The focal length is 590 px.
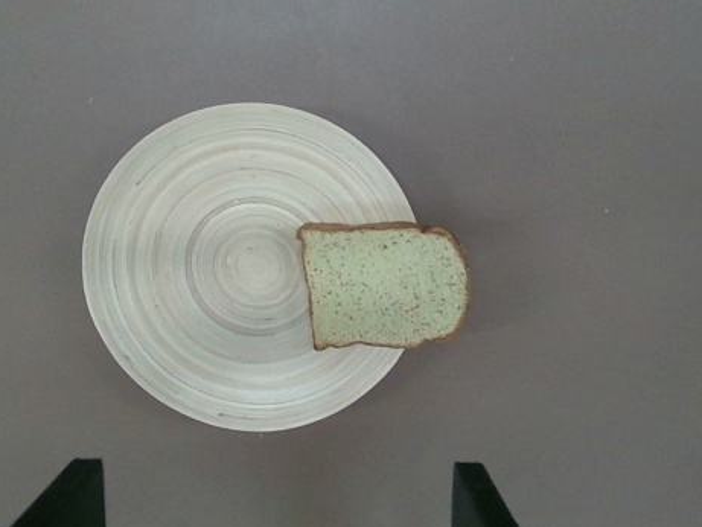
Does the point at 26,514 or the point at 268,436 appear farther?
the point at 268,436

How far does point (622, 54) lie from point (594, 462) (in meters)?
0.407

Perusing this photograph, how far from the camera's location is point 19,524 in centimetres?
11.5

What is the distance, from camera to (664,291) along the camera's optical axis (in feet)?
1.912

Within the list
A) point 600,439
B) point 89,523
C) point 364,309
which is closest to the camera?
point 89,523

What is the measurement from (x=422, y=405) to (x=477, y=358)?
7.3 centimetres

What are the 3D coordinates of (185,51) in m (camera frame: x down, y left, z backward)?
(-0.182, 0.142, -0.492)

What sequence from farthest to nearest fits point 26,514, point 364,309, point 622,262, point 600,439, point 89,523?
point 600,439 > point 622,262 > point 364,309 > point 89,523 > point 26,514

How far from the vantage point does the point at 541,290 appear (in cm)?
57.5

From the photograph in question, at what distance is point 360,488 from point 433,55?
0.435m

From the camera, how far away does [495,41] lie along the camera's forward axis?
1.664 ft

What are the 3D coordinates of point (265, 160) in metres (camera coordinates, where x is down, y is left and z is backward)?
(-0.088, 0.073, -0.500)

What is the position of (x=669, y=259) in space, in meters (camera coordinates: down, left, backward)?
(-0.004, -0.301, -0.574)

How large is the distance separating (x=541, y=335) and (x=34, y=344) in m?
0.494

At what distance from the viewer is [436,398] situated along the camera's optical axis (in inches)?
23.66

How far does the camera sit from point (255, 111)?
47.6 cm

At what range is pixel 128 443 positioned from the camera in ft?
1.947

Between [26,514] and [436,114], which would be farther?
[436,114]

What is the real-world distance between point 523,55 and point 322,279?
0.260 meters

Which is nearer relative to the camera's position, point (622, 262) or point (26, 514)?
point (26, 514)

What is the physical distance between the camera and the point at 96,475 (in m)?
0.147

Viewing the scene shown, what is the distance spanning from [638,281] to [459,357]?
0.185m

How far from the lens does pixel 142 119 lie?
1.659 feet
